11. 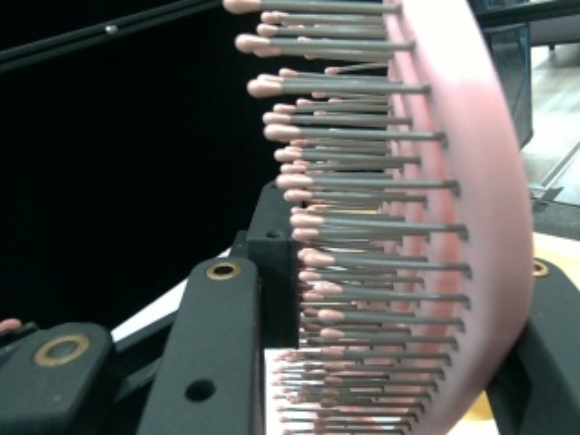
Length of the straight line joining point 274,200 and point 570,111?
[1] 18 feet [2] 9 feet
[2] 9 feet
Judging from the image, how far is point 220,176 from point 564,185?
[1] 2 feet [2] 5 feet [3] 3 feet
[2] 5 feet
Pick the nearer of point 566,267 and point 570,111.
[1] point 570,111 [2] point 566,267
[2] point 566,267
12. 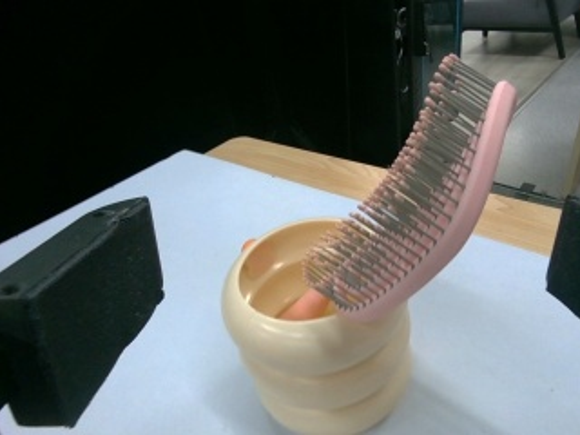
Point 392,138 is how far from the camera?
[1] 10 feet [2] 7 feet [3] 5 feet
[3] 5 feet
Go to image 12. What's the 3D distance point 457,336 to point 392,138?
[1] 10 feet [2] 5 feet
[2] 5 feet
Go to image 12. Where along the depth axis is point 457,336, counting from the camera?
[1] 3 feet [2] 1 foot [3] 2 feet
[2] 1 foot
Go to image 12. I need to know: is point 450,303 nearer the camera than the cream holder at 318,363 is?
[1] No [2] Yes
[1] No
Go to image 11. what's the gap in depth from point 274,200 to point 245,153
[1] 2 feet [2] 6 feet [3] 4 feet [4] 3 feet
[3] 4 feet
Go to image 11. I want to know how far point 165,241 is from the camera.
4 feet
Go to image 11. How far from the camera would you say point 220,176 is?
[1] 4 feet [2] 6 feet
[1] 4 feet
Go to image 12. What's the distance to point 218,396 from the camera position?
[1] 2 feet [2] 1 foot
[2] 1 foot
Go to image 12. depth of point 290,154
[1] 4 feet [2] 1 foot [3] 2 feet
[3] 2 feet
